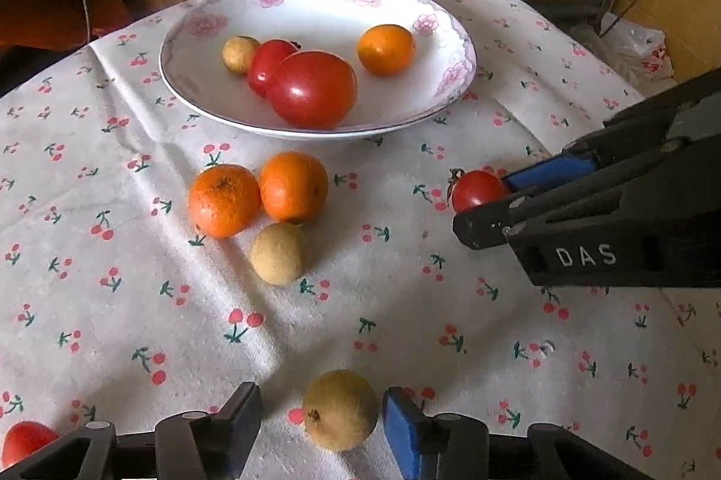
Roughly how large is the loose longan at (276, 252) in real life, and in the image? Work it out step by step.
Actual span ≈ 2.5 cm
Edge pixels: (276, 223), (276, 285)
Span in the image = 285 - 223 = 62 px
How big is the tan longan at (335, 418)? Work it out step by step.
Actual span ≈ 2.8 cm
Edge pixels: (319, 447), (359, 375)
Span in the image = √((359 - 319)² + (447 - 375)²) = 82 px
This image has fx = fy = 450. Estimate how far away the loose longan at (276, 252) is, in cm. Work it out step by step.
Depth = focal length × actual span / span in the image = 450 × 2.5 / 62 = 18.1 cm
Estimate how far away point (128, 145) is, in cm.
22.1
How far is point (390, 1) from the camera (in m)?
0.25
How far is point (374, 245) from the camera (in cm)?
19.6
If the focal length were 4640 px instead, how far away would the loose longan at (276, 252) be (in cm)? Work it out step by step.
Depth = focal length × actual span / span in the image = 4640 × 2.5 / 62 = 187.1 cm
